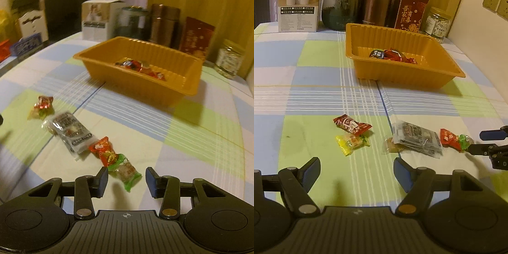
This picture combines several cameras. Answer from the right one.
Pick the farther one: the yellow candy at [352, 143] or the surface at [391, 86]. Use a full sentence.

From the camera's viewpoint, the farther of the yellow candy at [352, 143] and the surface at [391, 86] is the surface at [391, 86].

At what distance from the camera does the surface at [430, 93] appear? Use a full sentence.

The z-distance from the camera to the surface at [430, 93] is 37.6 centimeters.

The surface at [308, 62] — depth? Use a full sentence.

In this image, the depth of the surface at [308, 62] is roughly 34.6 centimeters.

What's the distance to the surface at [324, 119] from the camera position? Use a full sentence.

The camera sees the surface at [324, 119] at a depth of 26.2 centimeters.

Along the viewing direction, how far away is the surface at [353, 95]? Use a full sentence.

The surface at [353, 95] appears at a camera distance of 31.4 centimeters.

For this image, is the camera closer to the surface at [321, 189] or not, when compared with the surface at [426, 101]?

Yes

dist the yellow candy at [352, 143] to the surface at [321, 189]? Use a full sentence.

From the yellow candy at [352, 143] to the surface at [321, 189] it is 7.7 centimeters.

